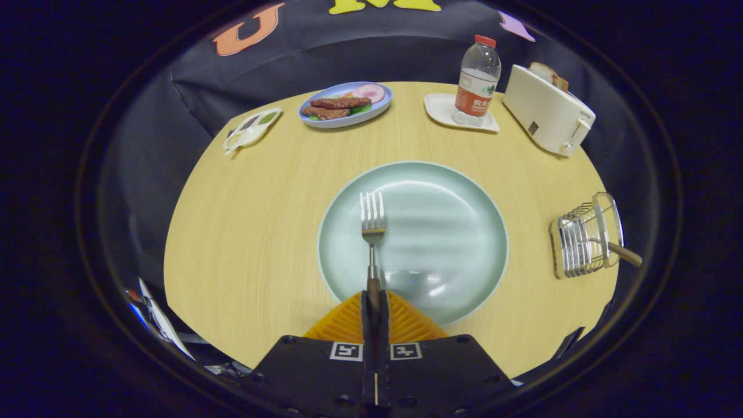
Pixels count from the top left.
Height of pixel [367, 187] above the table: 1.7 cm
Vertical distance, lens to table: 20.7 cm
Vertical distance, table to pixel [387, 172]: 2.3 cm
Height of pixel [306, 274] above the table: 0.0 cm
